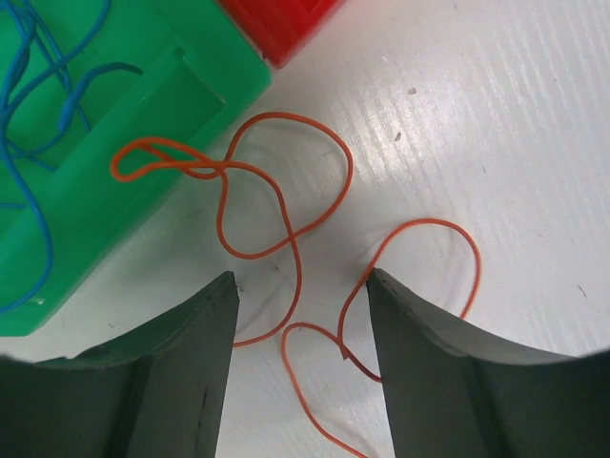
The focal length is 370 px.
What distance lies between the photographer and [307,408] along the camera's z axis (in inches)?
6.55

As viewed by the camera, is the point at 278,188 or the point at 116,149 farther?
the point at 278,188

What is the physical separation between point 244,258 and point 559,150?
130 millimetres

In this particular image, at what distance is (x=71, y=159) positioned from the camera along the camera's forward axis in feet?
0.33

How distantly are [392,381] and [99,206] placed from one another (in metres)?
0.10

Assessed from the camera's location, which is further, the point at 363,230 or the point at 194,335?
the point at 363,230

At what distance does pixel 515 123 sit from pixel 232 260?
0.398 feet

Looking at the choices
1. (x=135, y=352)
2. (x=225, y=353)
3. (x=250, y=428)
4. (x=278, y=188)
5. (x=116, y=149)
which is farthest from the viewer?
(x=250, y=428)

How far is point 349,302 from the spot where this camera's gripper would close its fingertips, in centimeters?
2.3

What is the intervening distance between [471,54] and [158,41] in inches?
4.41

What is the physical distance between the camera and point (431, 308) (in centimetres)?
10.1

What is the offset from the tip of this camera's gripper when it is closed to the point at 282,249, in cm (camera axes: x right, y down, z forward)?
(-0.8, -1.1, 0.0)

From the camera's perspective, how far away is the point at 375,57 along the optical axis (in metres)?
0.13

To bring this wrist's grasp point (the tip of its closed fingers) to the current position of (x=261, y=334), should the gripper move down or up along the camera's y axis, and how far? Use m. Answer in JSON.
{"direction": "down", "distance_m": 0.025}

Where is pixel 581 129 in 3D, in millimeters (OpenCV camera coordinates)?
(104, -40, 139)

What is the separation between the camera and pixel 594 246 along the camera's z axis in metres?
0.15

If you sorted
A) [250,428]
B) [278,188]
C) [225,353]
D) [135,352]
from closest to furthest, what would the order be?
[135,352] → [225,353] → [278,188] → [250,428]

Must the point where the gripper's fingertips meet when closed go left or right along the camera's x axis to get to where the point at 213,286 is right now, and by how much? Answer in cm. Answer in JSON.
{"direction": "left", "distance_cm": 3.0}

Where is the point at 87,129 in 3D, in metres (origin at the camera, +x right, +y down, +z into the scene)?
(-0.081, -0.039, 0.135)

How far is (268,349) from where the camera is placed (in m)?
0.16

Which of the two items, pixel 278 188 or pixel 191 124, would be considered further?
pixel 278 188

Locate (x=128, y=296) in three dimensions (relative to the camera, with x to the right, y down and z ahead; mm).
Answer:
(-74, 26, 154)

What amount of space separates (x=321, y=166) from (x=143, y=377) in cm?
10.0

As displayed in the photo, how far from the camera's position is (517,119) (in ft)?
0.46

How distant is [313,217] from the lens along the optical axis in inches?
5.79

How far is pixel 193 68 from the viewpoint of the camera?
97 mm

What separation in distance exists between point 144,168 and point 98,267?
68 millimetres
